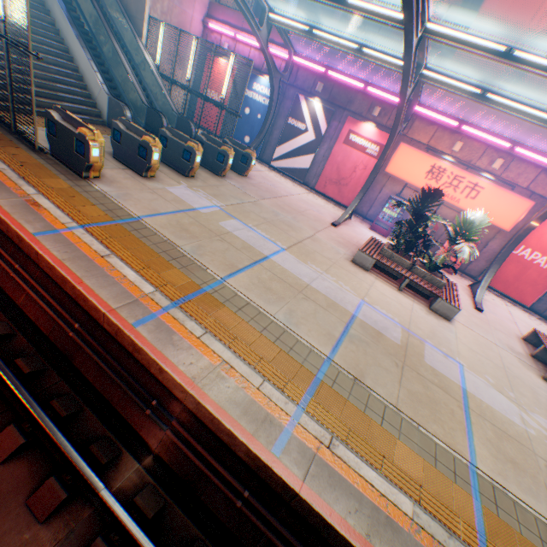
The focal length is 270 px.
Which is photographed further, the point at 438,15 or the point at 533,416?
the point at 438,15

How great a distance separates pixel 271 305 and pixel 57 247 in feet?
14.9

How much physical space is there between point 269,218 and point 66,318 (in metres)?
7.61

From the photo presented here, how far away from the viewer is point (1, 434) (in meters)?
3.77

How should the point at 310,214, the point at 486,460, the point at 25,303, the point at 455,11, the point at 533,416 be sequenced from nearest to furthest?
the point at 486,460 → the point at 25,303 → the point at 533,416 → the point at 310,214 → the point at 455,11

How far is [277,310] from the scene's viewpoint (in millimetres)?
6375

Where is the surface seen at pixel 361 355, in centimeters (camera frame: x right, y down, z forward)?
(202, 186, 623)

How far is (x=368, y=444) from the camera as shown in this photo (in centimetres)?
446

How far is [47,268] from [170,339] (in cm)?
288

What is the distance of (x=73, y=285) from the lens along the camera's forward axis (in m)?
4.91

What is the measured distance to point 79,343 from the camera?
489 cm

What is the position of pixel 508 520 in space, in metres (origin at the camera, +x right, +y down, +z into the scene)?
(3.73, 3.91, 4.34)

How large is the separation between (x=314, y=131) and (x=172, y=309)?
49.4 ft

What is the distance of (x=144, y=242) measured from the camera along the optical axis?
21.7 feet

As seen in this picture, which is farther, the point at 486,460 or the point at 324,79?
the point at 324,79

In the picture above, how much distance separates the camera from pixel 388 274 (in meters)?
10.8

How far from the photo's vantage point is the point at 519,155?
1169 centimetres

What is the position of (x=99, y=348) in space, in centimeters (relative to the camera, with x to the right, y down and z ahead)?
(-303, 130, 477)

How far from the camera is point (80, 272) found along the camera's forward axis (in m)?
5.13

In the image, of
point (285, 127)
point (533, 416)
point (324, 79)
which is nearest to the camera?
point (533, 416)

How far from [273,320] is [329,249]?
18.2 feet

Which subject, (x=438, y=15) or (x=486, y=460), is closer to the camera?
(x=486, y=460)

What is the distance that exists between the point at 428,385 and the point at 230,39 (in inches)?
844
